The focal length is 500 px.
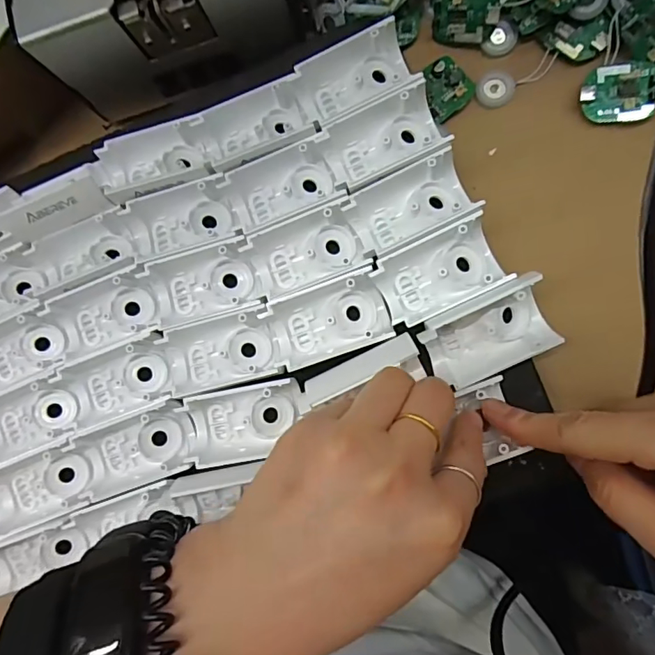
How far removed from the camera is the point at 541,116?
0.864 ft

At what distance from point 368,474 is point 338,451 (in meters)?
0.012

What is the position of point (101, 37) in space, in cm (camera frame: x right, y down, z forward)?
(-10.5, -13.5, 23.4)

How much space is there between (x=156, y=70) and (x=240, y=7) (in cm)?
5.6

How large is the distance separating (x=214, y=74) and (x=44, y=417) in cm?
20.7

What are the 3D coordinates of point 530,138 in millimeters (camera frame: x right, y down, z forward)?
(107, -100, 264)

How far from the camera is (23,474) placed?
266 millimetres

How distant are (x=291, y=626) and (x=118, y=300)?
17.7cm

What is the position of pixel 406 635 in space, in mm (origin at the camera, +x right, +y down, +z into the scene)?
(41, 159, 258)

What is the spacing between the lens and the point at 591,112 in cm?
25.7

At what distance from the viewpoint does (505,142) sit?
0.267 m

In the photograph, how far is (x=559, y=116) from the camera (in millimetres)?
261

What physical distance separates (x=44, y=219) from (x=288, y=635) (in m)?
0.222

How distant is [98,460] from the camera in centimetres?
25.9

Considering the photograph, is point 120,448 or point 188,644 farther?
point 120,448

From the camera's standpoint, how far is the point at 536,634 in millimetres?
329

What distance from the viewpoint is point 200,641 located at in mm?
157

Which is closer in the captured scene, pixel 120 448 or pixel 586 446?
pixel 586 446

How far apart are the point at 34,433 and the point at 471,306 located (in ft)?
0.766

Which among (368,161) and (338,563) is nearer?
(338,563)

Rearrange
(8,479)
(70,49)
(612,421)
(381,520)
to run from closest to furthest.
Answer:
1. (381,520)
2. (612,421)
3. (70,49)
4. (8,479)

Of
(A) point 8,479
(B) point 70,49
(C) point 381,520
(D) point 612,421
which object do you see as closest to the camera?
(C) point 381,520

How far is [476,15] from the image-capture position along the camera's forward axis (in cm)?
26.3
